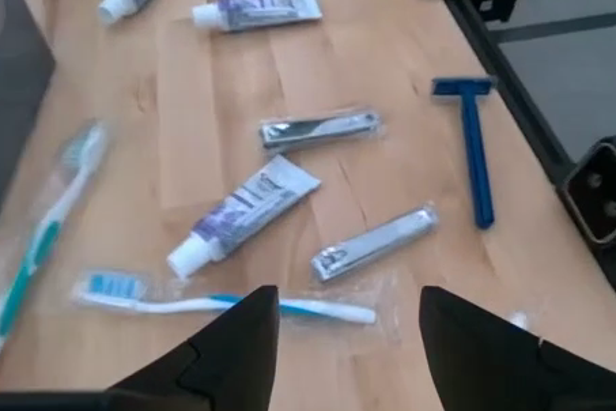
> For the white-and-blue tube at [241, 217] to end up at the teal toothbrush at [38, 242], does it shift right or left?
left
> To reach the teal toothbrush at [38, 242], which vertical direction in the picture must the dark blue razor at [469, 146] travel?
down
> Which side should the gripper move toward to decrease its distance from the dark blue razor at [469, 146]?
right
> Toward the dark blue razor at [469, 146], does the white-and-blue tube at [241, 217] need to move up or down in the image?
up
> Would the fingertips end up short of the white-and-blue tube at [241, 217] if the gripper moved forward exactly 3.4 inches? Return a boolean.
true
